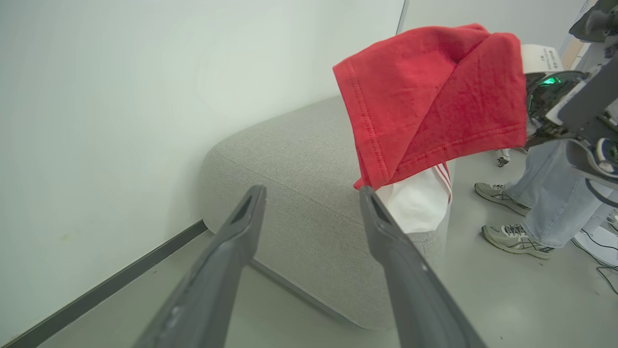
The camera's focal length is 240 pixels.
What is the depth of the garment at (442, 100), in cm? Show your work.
True size ~ 14.7 cm
Edges: (349, 117), (525, 85)
Size in pixels = sqrt((525 - 349)**2 + (117 - 85)**2) = 179 px
Distance from the camera = focal length * true size / size in pixels = 240 * 14.7 / 179 = 19.7 cm
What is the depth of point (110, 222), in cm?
47.9
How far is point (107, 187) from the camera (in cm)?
44.7
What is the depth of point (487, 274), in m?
0.76
